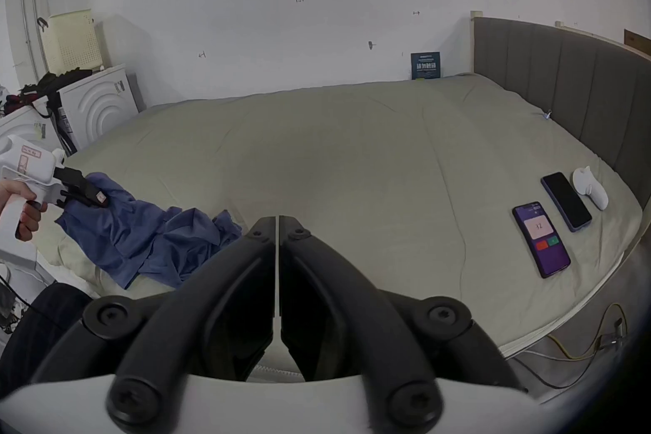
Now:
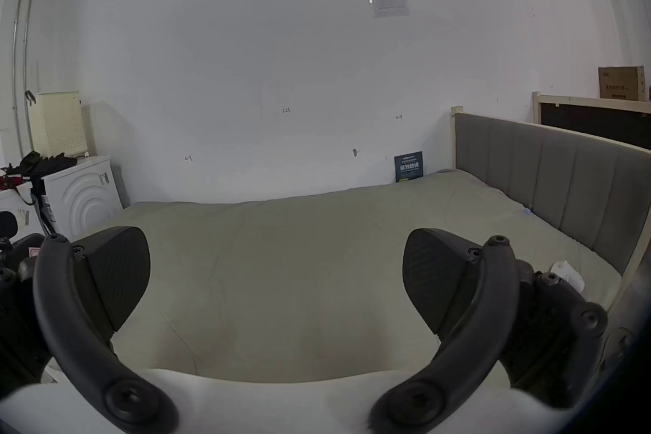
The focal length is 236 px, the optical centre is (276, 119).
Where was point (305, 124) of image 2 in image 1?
[319, 14]
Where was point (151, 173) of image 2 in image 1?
[166, 75]
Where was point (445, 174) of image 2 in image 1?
[462, 77]
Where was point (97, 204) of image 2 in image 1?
[114, 111]
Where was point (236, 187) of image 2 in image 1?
[249, 81]
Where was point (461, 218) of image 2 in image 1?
[477, 110]
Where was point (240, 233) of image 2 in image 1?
[250, 115]
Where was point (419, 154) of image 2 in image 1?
[437, 55]
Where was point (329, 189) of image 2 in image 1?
[343, 82]
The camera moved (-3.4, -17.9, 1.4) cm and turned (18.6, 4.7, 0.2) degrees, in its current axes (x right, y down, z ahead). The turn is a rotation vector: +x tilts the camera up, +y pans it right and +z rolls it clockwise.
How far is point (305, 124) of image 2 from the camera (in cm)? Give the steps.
In image 1: (319, 14)
Lens distortion: too large to triangulate
Depth by eye ≈ 126.8 cm
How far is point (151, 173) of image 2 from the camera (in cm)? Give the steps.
In image 1: (166, 75)
Lens distortion: too large to triangulate
Depth by eye ≈ 145.3 cm
